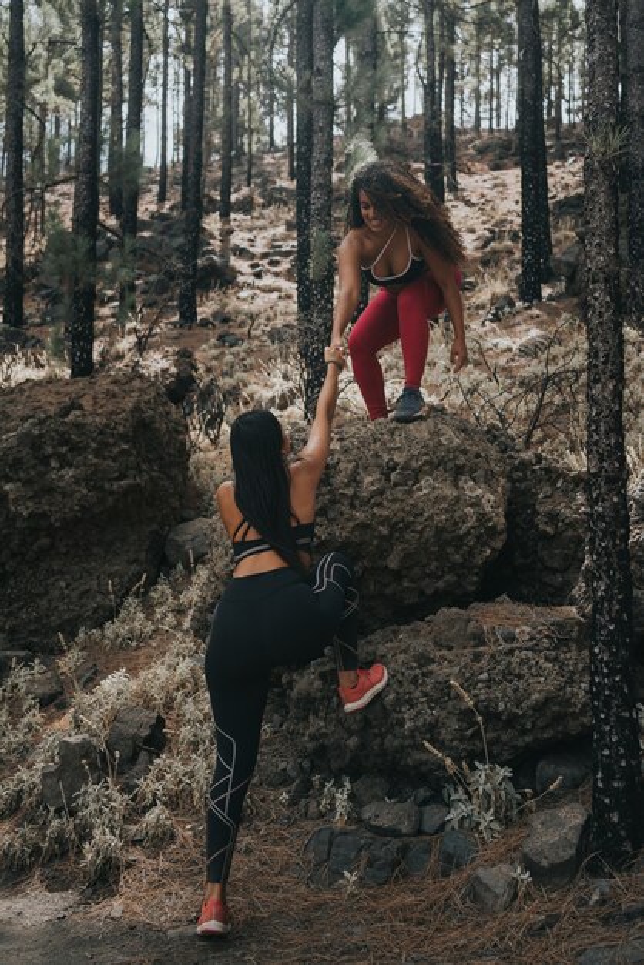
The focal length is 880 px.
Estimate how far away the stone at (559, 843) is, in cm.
368.6
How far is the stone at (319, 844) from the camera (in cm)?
423.0
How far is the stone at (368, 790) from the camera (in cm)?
451.0
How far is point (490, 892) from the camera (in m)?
3.622
